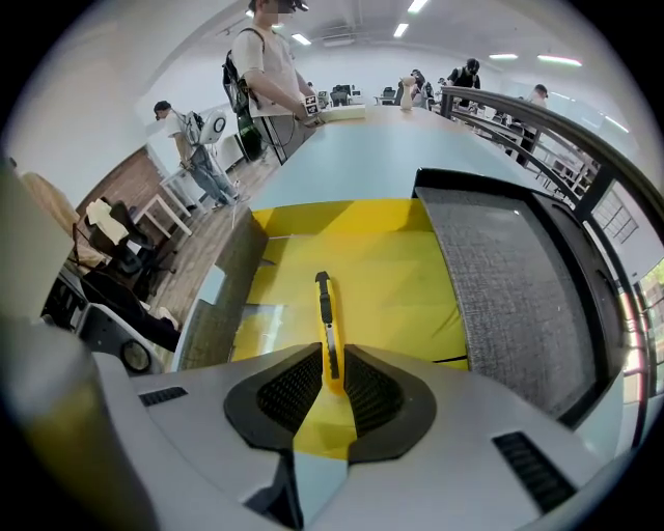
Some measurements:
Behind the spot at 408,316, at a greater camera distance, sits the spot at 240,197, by 73 inches.
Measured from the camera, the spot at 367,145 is 15 inches away.
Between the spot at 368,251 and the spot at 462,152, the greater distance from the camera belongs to the spot at 462,152.
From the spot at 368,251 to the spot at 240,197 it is 99 inches.
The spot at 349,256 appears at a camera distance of 7 inches.
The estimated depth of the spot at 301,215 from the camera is 7 inches.
